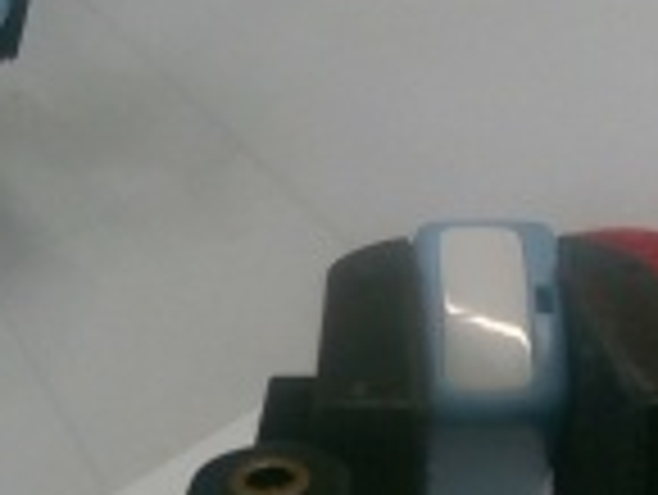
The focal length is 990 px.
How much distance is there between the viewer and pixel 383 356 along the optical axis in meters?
0.08

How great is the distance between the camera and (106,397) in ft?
0.85

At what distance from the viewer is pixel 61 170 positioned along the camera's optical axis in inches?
13.50

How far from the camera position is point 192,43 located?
39.6 cm

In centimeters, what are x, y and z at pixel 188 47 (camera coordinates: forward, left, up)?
(39.5, 5.4, 7.8)

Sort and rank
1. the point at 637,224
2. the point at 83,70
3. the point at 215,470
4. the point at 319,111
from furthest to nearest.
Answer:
the point at 83,70, the point at 319,111, the point at 637,224, the point at 215,470

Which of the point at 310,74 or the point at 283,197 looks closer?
the point at 283,197

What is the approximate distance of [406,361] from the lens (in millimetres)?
79

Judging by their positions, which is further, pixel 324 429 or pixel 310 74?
pixel 310 74

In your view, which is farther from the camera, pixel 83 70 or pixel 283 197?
pixel 83 70

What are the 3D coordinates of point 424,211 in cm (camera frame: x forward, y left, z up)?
(29.5, -2.9, 1.1)

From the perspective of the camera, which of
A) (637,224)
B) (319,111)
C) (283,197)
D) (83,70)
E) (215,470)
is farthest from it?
(83,70)

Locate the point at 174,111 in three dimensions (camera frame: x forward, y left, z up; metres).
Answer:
(0.360, 0.054, 0.049)

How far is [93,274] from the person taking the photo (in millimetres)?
299

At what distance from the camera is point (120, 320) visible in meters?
0.28

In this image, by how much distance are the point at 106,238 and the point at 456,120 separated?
119 millimetres

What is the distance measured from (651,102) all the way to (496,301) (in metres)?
0.25

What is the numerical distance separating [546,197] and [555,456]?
20.9 centimetres

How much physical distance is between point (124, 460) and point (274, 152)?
0.12 metres

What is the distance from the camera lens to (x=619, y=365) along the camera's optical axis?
75mm

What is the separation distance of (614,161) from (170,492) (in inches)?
6.48

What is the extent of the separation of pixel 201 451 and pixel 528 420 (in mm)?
163

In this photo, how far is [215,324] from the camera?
10.81 inches
